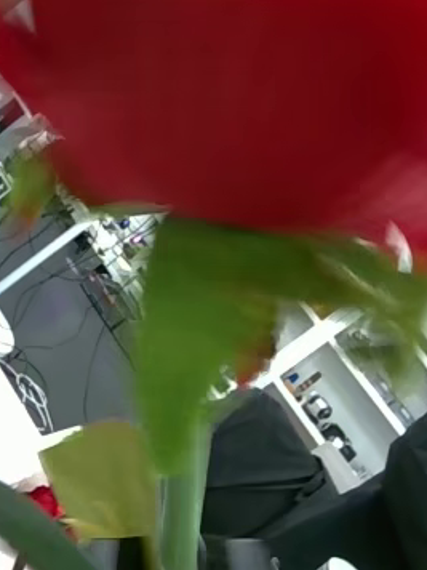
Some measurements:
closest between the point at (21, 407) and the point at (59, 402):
the point at (21, 407)
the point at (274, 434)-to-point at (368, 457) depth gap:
3.19 metres
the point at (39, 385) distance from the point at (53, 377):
0.22 metres
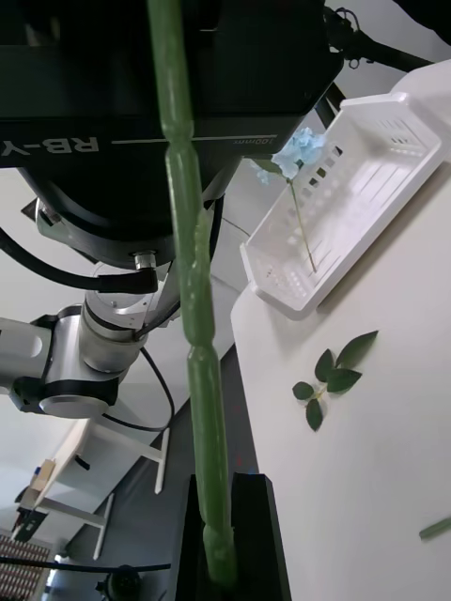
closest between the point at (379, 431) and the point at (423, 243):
the point at (379, 431)
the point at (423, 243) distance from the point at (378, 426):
0.26 metres
